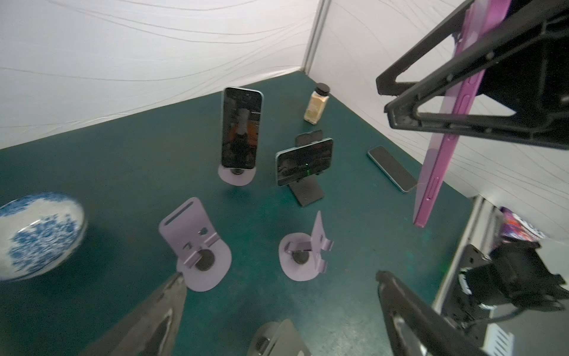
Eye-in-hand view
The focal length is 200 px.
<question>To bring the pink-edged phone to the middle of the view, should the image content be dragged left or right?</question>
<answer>left</answer>
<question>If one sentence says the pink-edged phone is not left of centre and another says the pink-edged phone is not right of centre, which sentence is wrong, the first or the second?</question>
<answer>the second</answer>
